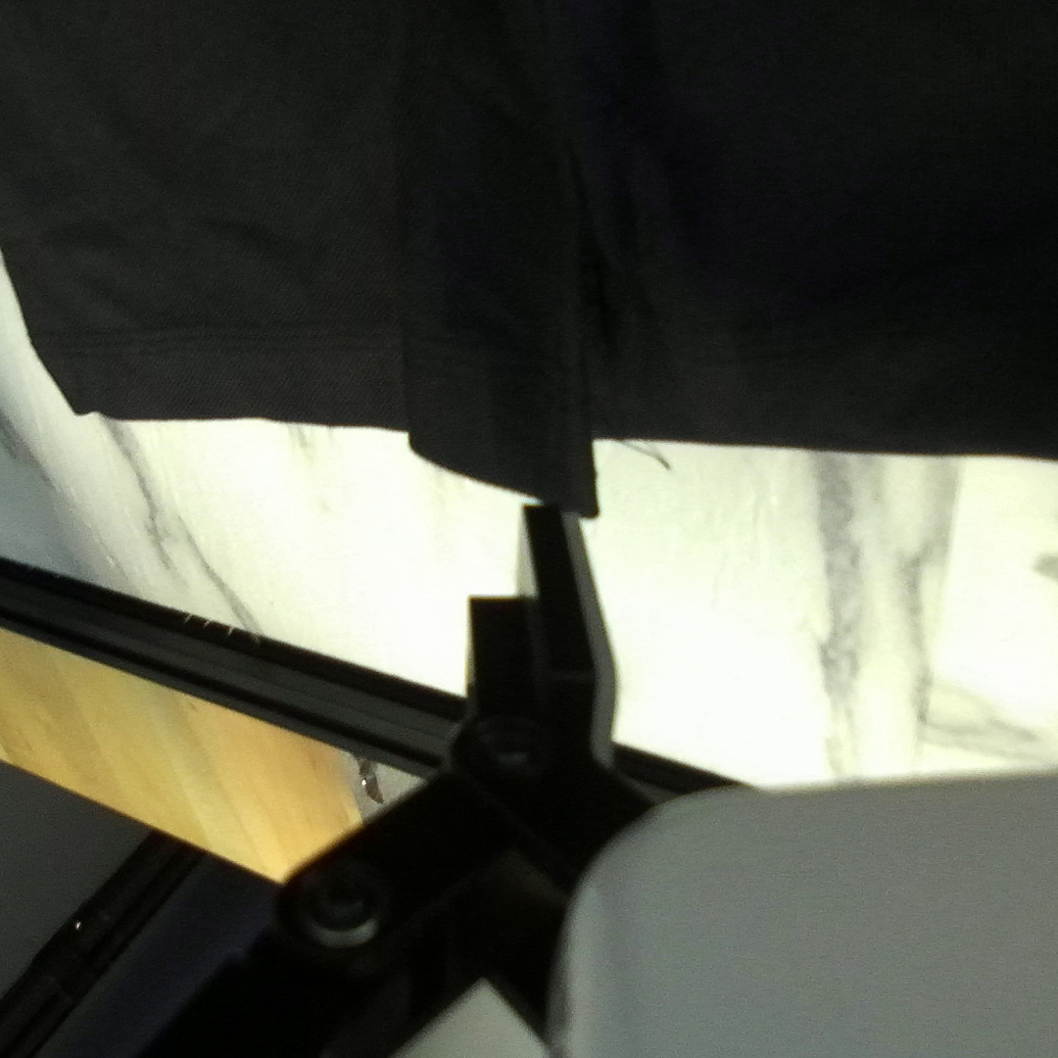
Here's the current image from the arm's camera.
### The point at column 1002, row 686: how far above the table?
Approx. 0 centimeters.

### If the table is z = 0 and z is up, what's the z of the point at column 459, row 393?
Approx. 2 centimeters.

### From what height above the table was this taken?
Approx. 15 centimeters.

